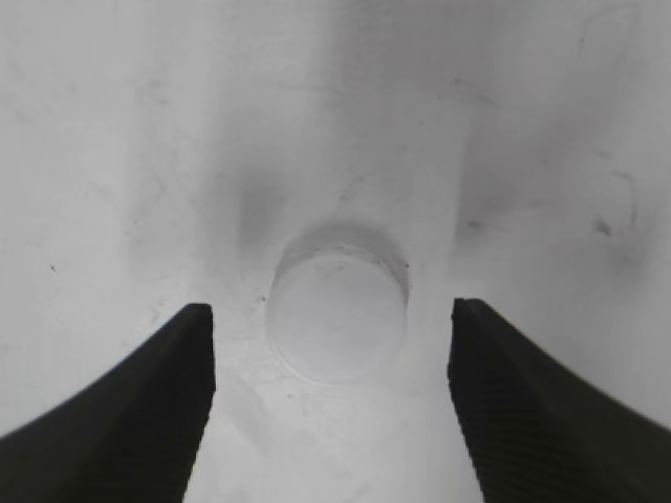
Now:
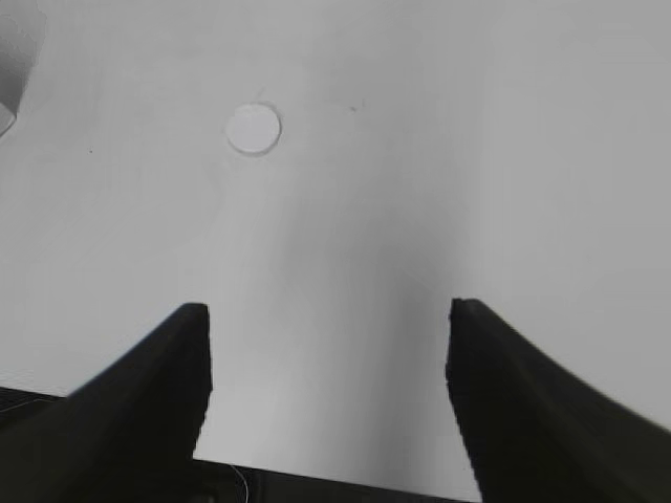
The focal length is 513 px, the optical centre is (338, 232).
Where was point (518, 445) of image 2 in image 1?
on the gripper
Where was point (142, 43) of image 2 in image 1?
[18, 80]
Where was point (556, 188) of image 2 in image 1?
out of view
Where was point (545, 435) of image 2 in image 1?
on the gripper
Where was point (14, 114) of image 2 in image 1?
out of view
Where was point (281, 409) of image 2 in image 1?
out of view
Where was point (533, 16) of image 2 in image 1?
out of view
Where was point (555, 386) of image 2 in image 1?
on the gripper
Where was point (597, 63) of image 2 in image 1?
out of view
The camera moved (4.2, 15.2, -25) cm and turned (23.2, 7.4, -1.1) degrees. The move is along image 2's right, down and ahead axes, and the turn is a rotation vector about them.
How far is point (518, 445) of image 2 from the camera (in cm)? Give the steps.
Same point in image 1: it moves with the camera, so can't triangulate
Estimated depth ≈ 8.4 cm
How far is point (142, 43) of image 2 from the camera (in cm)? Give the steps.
Same point in image 1: (18, 80)
Lens distortion: small
With the camera's turn undone = (18, 80) rotated by (-23.2, -7.4, 1.1) degrees = (-66, 281)
Shift in y = 281 − 43 = 238 px
Pixels from centre = 281 − 232 = 49 px
Depth = (focal length × move down − pixels from centre × move ahead) ÷ shift = (513 × 15.2 − 49 × (-25)) ÷ 238 = (7797.6 − (-1225)) ÷ 238 = 9022.6 ÷ 238 = 37.9 cm
